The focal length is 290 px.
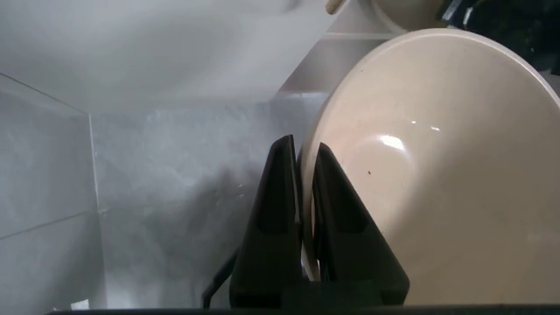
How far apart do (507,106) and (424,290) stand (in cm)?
10.5

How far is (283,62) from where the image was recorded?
1.438ft

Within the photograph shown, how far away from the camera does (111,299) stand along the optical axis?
2.301 feet

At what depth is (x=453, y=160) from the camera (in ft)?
0.542

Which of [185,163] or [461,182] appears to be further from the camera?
[185,163]

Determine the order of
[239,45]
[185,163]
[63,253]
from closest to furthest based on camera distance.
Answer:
[239,45]
[63,253]
[185,163]

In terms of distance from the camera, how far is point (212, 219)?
2.509ft

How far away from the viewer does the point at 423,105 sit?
0.512 feet

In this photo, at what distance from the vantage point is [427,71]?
0.460 ft

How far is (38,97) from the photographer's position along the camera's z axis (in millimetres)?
448

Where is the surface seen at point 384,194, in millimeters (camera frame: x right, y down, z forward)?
(61, 19, 164)

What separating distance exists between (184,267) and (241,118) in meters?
0.427

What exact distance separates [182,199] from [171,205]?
0.099 feet

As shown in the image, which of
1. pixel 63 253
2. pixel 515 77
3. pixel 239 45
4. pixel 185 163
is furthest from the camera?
pixel 185 163

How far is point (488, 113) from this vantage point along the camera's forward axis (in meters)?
0.150

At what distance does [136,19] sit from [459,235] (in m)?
0.319

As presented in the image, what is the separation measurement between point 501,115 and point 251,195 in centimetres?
68.4

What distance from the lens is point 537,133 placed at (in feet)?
0.457

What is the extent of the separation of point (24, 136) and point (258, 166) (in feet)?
1.635

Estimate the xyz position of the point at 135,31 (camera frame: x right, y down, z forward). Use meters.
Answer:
(-0.149, -0.136, 0.291)

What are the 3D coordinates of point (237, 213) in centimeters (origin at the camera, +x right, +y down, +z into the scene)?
(-11.4, 14.0, 78.2)

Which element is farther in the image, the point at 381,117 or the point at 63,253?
the point at 63,253

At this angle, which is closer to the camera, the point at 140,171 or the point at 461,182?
the point at 461,182
